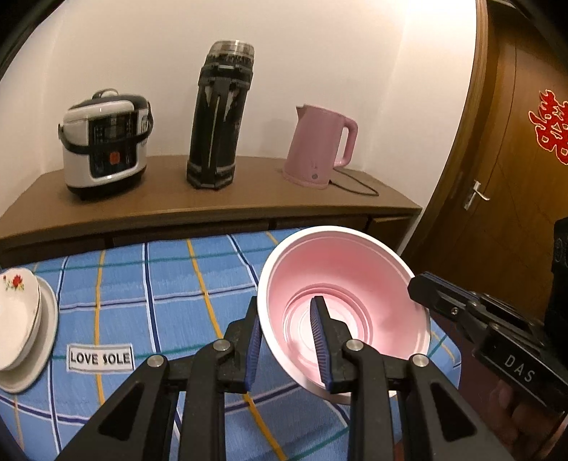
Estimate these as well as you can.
Is the point at [268, 65] nearer to the point the photo was taken from than the point at [322, 404]?
A: Yes
B: No
Answer: B
Looking at this photo, what's the depth of the point at [208, 237]?
A: 39.2cm
B: 21.7cm
Answer: A
Is the point at [184, 87] or is the point at [334, 353] the farther one from the camera?
A: the point at [184, 87]
B: the point at [334, 353]
Answer: A
